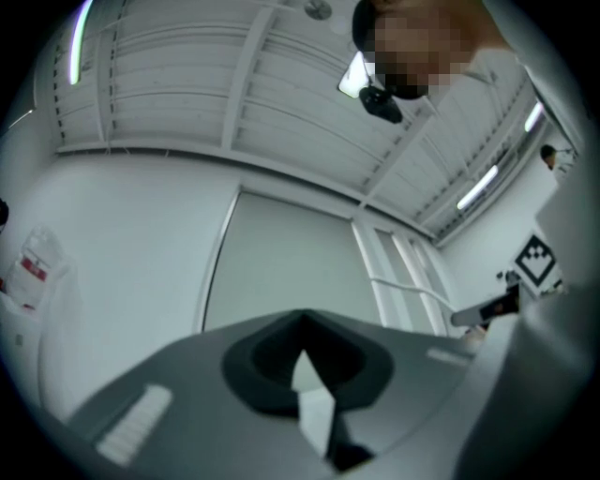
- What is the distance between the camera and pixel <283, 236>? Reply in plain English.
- In camera coordinates, pixel <283, 236> has a depth of 1.29 m.
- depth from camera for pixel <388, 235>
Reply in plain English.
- From where the picture was taken, pixel <388, 235> is about 2.26 m away.
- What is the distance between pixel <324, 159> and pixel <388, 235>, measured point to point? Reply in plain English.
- A straight line from pixel <324, 159> to pixel <388, 235> would be 1.69 m long.
